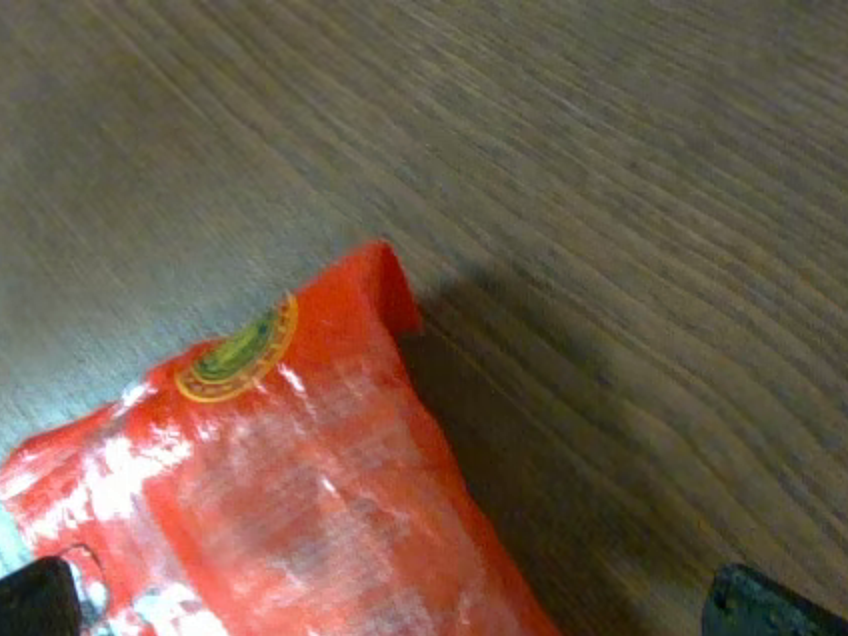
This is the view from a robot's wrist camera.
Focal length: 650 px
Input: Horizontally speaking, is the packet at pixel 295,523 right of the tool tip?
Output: no
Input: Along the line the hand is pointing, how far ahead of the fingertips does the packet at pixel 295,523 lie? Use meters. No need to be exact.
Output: About 0.02 meters, forward only.
